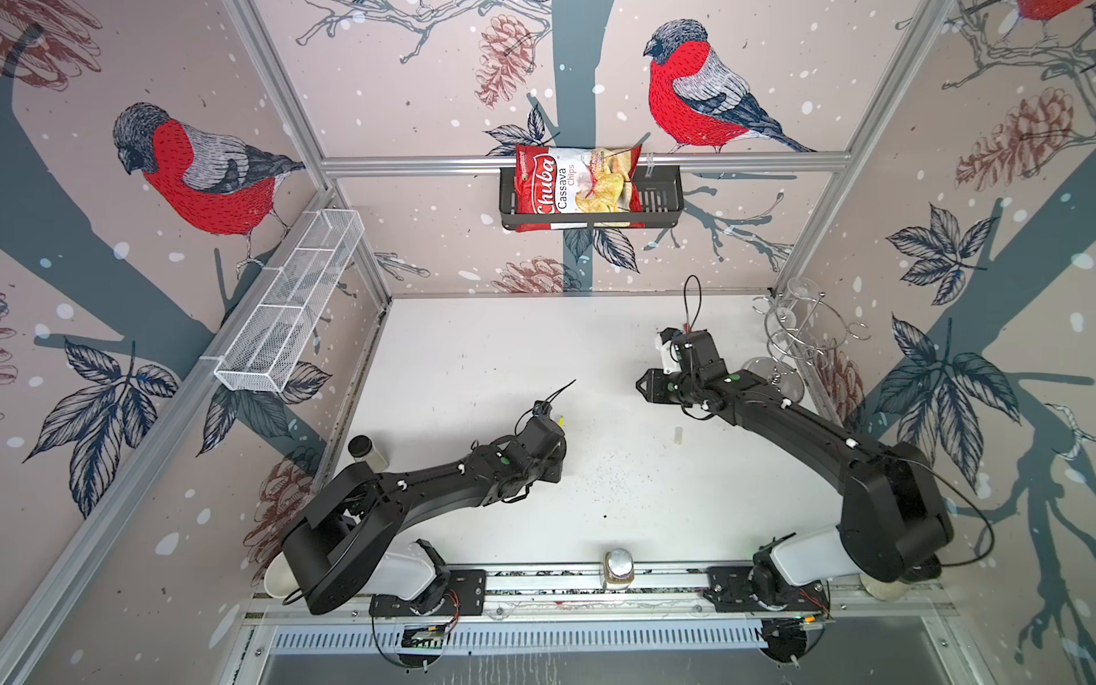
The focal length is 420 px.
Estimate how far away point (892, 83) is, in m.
0.809
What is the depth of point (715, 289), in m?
1.257
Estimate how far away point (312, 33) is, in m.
0.774
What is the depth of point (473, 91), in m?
0.858
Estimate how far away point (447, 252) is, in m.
1.155
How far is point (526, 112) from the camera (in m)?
0.899
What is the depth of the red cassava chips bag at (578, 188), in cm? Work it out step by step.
Opposite edges: (577, 147), (580, 228)
Actual span: about 16.5 cm
Span in the image = sqrt((580 - 577)^2 + (228 - 147)^2) = 81 px
Distance from the camera = focal length * actual span / span in the image = 420 * 16.5 / 81 = 85.6 cm
